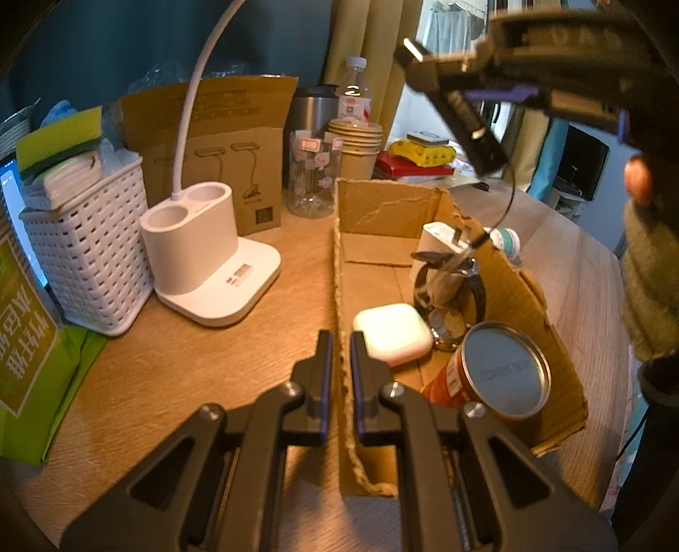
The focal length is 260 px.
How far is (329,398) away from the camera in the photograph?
0.082m

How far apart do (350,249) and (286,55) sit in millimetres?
290

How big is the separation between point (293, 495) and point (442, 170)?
557 millimetres

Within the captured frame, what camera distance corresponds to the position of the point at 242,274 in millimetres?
210

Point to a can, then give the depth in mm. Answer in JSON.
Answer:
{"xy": [496, 378], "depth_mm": 94}

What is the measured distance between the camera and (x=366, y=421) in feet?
0.229

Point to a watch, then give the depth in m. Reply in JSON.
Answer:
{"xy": [449, 292], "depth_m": 0.212}

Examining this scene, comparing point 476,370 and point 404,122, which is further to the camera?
point 404,122

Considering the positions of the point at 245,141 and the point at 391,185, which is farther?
the point at 391,185

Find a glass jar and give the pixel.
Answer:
[313, 178]

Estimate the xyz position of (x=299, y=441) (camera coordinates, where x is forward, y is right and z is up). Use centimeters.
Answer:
(6.8, -1.2, -5.2)

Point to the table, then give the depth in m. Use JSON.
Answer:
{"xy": [204, 373], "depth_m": 0.149}

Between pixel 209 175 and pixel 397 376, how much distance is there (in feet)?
0.779

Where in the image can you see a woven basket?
(93, 254)

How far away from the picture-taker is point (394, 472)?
0.113 metres

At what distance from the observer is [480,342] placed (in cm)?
10.9

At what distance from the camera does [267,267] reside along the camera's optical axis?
220 mm

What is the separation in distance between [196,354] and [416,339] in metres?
0.152

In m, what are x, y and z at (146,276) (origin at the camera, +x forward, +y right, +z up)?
(0.183, -0.167, -0.002)

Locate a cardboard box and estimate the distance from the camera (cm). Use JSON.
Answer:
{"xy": [526, 297], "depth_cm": 13.8}

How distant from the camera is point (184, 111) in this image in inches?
5.50

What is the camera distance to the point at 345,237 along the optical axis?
28.5cm

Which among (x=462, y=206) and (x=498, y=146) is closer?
(x=498, y=146)
